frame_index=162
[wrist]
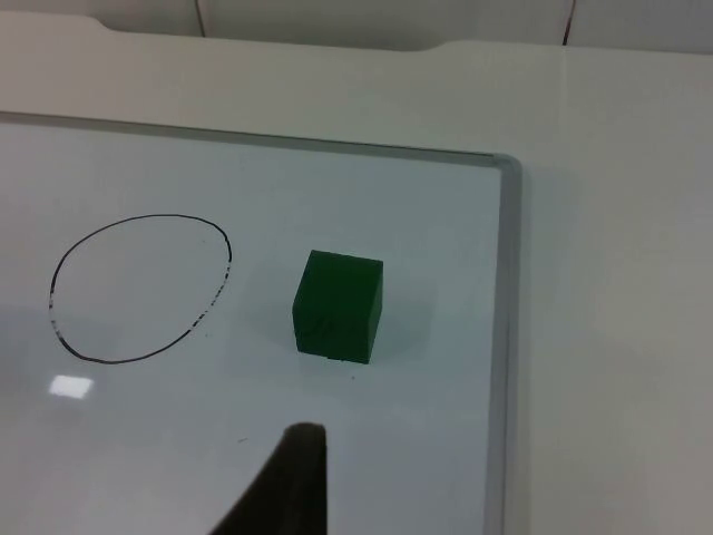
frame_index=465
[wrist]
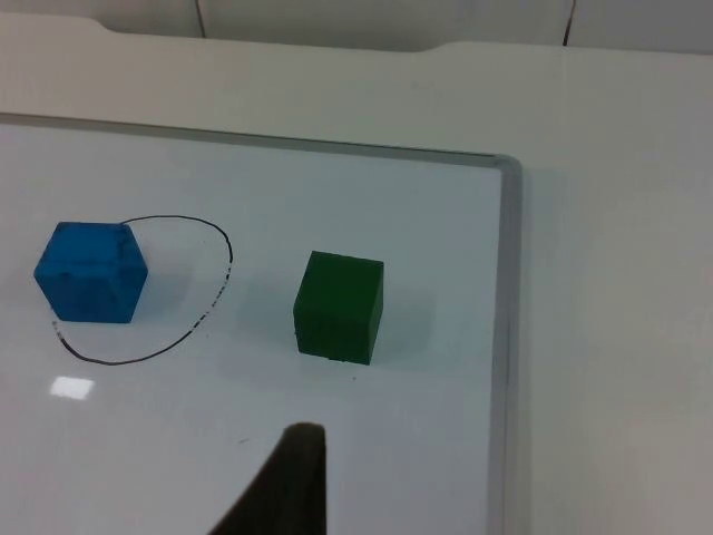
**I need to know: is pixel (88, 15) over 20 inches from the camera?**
yep

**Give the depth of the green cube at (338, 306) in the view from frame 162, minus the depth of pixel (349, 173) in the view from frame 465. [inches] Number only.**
-6.4

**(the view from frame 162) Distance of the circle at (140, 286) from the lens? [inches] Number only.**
19.1

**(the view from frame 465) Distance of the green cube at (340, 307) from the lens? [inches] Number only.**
15.9

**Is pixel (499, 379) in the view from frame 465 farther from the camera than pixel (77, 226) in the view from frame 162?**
nope

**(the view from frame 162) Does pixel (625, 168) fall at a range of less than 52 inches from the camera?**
yep

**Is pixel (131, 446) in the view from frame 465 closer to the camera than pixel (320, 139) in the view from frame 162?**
yep

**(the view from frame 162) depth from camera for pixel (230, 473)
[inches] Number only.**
15.3

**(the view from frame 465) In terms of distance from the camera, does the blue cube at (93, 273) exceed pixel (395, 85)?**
nope

